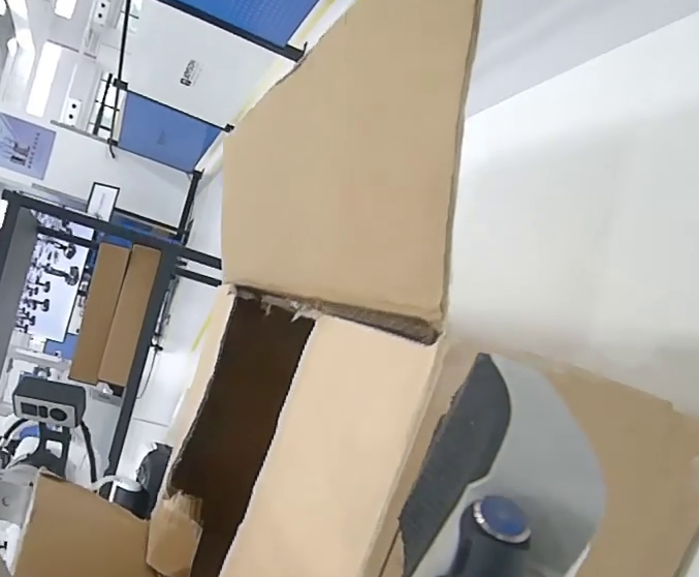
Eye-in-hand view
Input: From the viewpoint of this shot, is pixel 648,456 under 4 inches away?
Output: Nope
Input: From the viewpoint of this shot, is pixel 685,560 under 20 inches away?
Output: Yep
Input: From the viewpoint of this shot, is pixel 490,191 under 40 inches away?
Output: Yep
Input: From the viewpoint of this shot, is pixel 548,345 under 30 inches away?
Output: Yep
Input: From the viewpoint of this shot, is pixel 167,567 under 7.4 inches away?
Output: Nope
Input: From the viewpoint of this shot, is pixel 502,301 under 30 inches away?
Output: Yep
